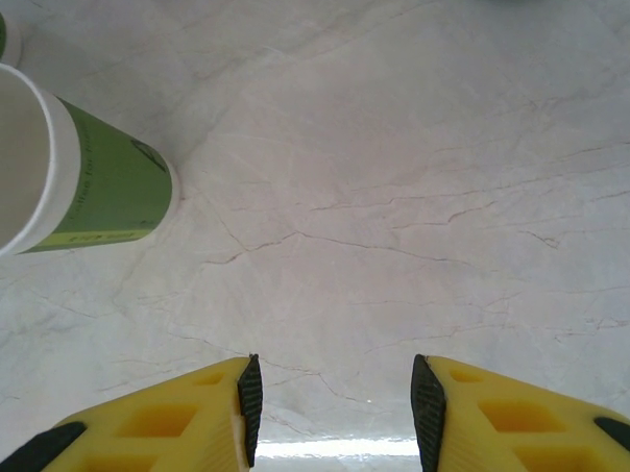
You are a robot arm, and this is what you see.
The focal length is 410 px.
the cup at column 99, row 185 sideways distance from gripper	Left 11.2 cm
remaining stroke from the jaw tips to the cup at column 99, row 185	11.4 cm
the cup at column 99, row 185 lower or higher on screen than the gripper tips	Higher
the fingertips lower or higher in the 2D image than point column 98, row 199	Lower
